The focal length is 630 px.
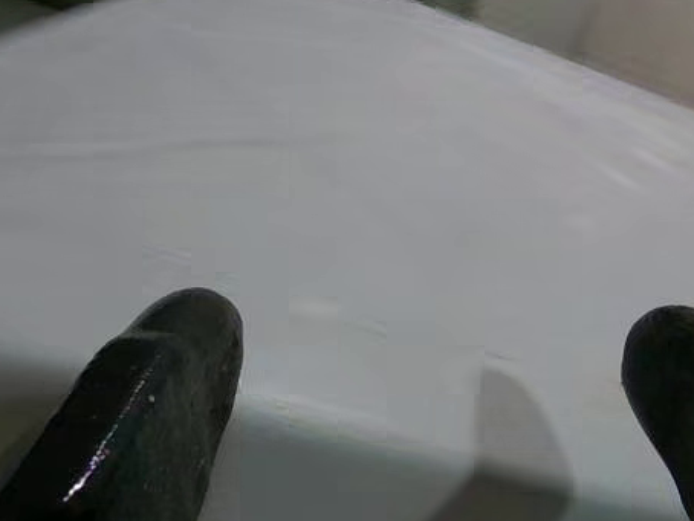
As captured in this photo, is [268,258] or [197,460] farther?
[268,258]

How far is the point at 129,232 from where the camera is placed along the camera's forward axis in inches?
6.02

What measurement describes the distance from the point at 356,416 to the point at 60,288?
0.215 feet

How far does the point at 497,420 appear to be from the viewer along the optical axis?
0.453 ft

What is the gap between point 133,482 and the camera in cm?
6.5

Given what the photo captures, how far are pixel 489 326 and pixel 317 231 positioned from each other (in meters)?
0.058

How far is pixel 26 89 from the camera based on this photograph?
0.201 metres

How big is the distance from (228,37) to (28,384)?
264 millimetres

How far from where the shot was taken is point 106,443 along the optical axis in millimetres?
62

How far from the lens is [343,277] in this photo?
169 millimetres

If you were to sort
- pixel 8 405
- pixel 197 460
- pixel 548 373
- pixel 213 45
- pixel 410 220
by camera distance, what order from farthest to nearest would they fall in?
pixel 213 45 > pixel 410 220 > pixel 548 373 > pixel 8 405 > pixel 197 460

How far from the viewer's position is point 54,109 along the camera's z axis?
19.5 cm

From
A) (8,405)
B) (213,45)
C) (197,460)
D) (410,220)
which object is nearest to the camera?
(197,460)

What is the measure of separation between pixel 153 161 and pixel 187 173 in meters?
0.010

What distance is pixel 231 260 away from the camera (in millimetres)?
159

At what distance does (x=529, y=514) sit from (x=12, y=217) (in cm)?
13.1

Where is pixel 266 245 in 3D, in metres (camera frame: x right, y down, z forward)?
(-0.022, -0.004, 0.170)

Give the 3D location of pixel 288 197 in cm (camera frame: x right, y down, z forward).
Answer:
(-1.8, -2.0, 19.9)

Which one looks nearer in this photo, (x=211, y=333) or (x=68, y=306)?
(x=211, y=333)

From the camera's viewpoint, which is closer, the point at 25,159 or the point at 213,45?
the point at 25,159

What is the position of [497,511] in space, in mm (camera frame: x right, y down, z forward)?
(32, 53, 125)

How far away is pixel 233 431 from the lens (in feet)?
0.382

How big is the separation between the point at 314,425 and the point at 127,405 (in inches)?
2.25
